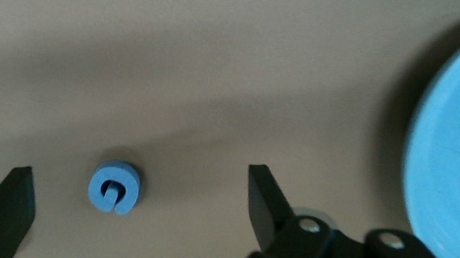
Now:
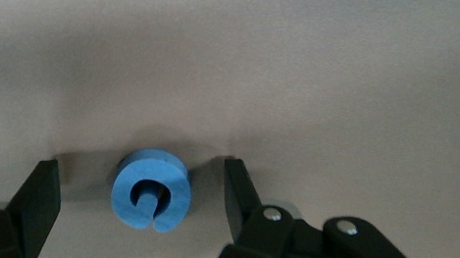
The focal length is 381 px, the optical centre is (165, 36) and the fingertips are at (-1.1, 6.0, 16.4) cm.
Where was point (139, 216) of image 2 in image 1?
[106, 203]
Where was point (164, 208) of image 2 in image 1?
[121, 198]
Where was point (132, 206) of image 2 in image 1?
[102, 196]
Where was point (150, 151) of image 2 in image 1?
[113, 162]
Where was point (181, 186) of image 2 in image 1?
[132, 185]
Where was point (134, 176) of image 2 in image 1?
[102, 177]
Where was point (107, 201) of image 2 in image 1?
[86, 193]
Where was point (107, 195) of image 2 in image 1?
[86, 189]
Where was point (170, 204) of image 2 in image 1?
[125, 196]
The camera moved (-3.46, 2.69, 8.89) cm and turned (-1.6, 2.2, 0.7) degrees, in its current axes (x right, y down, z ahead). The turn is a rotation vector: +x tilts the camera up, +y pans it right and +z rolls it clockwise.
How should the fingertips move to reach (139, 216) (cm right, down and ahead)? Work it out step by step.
Match in image 1: (106, 203)
Lens distortion: small
Without the rotation = (106, 203) rotated by (1.6, -2.2, -0.7) degrees = (94, 192)
Shift in x = 94 - 139 = -45 px
Pixels from centre = 94 - 165 = -71 px
Depth = (focal length * move right - pixels from centre * move ahead) / shift = (381 * (-3.46) - (-71) * 8.89) / (-45) = (-1318.26 - (-631.19)) / (-45) = -687.07 / (-45) = 15.3 cm
Right of the camera = (x - centre x) * depth / focal length = (139 - 165) * 15.3 / 381 = -1.0 cm
Down from the camera = (y - centre y) * depth / focal length = (216 - 36) * 15.3 / 381 = 7.2 cm
Offset = (right, down, depth) - fingertips = (-1.0, 7.2, 15.3) - (-1.1, 6.0, 16.4) = (0.1, 1.2, -1.1) cm
Between the fingers? maybe
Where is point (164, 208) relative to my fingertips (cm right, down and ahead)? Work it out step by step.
Match in image 1: (121, 198)
Lens distortion: small
Without the rotation = (121, 198) rotated by (1.6, -2.2, -0.7) degrees = (109, 187)
Shift in x = 109 - 164 = -55 px
Pixels from centre = 109 - 165 = -56 px
Depth = (focal length * move right - pixels from centre * move ahead) / shift = (381 * (-3.46) - (-56) * 8.89) / (-55) = (-1318.26 - (-497.84)) / (-55) = -820.42 / (-55) = 14.9 cm
Right of the camera = (x - centre x) * depth / focal length = (164 - 165) * 14.9 / 381 = 0.0 cm
Down from the camera = (y - centre y) * depth / focal length = (208 - 36) * 14.9 / 381 = 6.7 cm
Offset = (right, down, depth) - fingertips = (0.0, 6.7, 14.9) - (-1.1, 6.0, 16.4) = (1.1, 0.7, -1.5) cm
Between the fingers? yes
